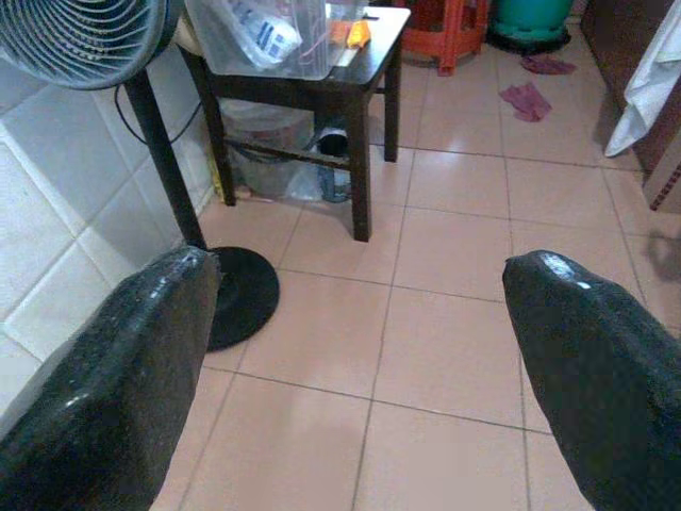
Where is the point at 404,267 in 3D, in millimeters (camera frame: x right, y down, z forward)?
(148, 34, 1001)

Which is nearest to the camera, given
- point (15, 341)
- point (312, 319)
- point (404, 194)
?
point (15, 341)

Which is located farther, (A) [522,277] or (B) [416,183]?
(B) [416,183]

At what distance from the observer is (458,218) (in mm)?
1093

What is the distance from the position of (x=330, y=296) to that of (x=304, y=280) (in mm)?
75

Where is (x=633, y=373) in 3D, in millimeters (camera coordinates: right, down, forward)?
(42, 17, 62)

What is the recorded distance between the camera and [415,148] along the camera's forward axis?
129.5 cm

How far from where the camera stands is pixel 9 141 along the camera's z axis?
0.618 meters

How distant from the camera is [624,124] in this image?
115.1 cm

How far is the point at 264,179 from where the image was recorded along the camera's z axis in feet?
3.681

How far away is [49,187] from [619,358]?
819mm

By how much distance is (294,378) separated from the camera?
0.846 m

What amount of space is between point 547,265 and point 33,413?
8.8 centimetres

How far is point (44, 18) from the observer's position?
0.464 meters

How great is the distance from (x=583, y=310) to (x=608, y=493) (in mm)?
29

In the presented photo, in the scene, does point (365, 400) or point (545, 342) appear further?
point (365, 400)

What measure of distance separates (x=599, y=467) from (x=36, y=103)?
81.2cm

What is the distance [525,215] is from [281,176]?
628mm

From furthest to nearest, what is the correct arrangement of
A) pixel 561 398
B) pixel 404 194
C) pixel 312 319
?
1. pixel 404 194
2. pixel 312 319
3. pixel 561 398

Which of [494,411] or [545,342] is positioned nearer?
[545,342]

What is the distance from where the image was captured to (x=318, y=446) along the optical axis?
2.515 ft

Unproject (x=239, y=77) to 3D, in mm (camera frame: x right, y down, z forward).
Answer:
(-195, -339, 824)

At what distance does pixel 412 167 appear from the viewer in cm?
123.6
